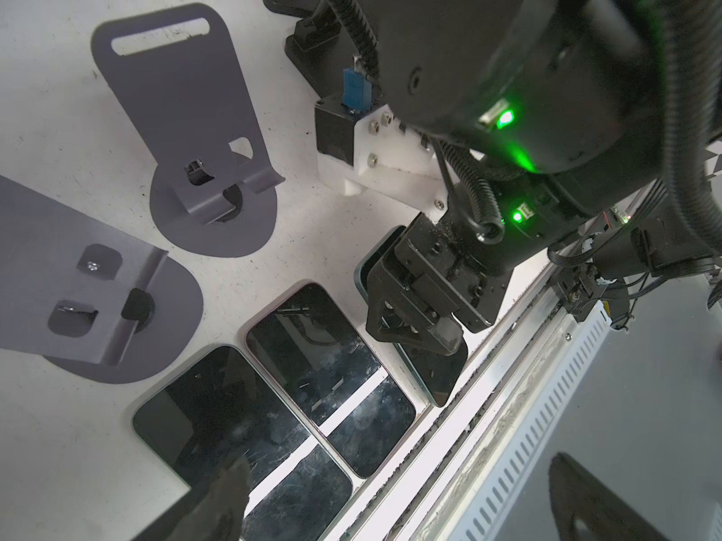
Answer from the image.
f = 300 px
**The point at column 212, row 363 closer than the point at column 160, row 84? Answer yes or no.**
No

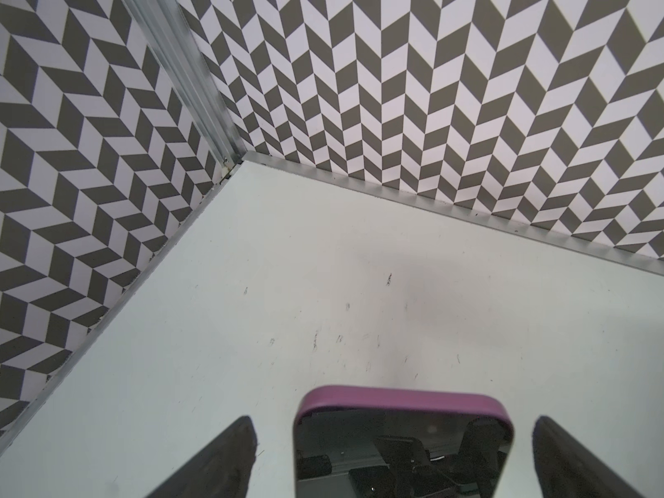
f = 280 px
**The point at column 65, row 191 closer than the point at column 580, row 127? Answer yes or no.**
No

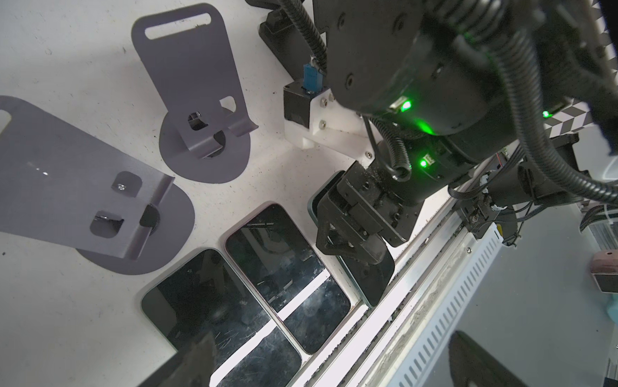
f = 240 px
**The point at column 436, row 176 closer than the point at column 286, row 189? Answer yes or no.**
Yes

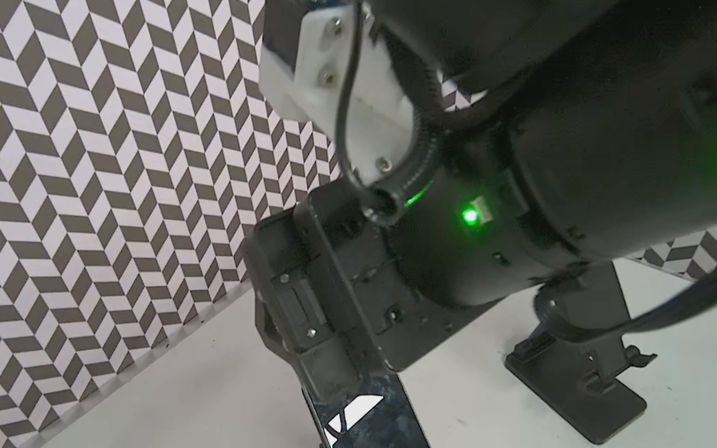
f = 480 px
**The point at column 604, row 201 closer than the point at column 230, row 226? Answer yes or no.**
Yes

